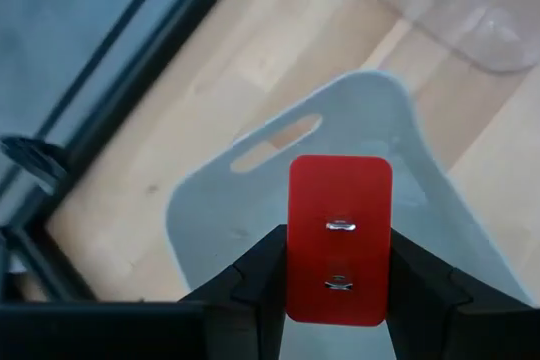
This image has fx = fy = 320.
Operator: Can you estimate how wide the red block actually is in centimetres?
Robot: In reality, the red block is 2.8 centimeters wide.
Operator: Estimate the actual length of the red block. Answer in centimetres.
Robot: Lengthwise, the red block comes in at around 4.5 centimeters.
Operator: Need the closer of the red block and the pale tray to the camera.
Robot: In the comparison between the red block and the pale tray, the closer to the camera is the red block.
